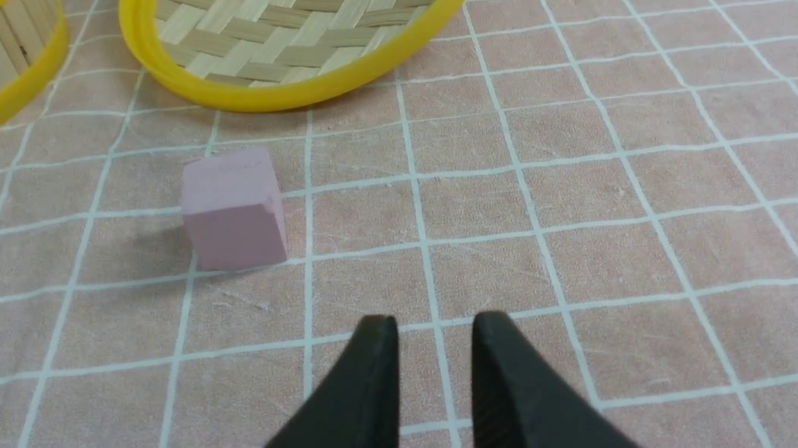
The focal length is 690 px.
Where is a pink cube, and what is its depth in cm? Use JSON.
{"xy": [231, 192], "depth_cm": 26.8}
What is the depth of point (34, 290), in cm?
28.6
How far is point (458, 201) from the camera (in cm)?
30.3
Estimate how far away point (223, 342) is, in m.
0.26
